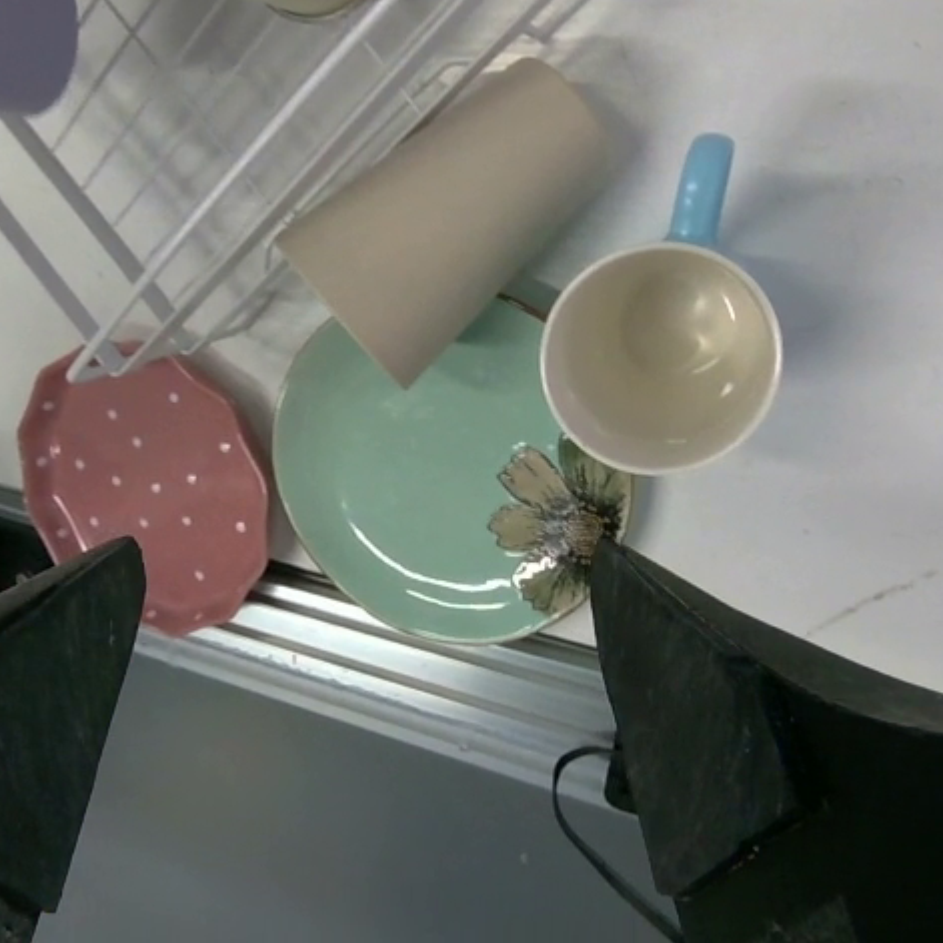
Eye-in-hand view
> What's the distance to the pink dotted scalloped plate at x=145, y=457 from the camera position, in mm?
506 millimeters.
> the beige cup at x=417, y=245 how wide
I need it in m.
0.071 meters.
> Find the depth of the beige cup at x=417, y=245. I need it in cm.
31.0 centimeters.
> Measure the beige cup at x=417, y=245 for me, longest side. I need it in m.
0.128 meters.
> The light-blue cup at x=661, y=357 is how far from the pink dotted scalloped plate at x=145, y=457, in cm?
32.1 centimeters.
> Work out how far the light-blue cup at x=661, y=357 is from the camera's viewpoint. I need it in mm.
367 millimeters.
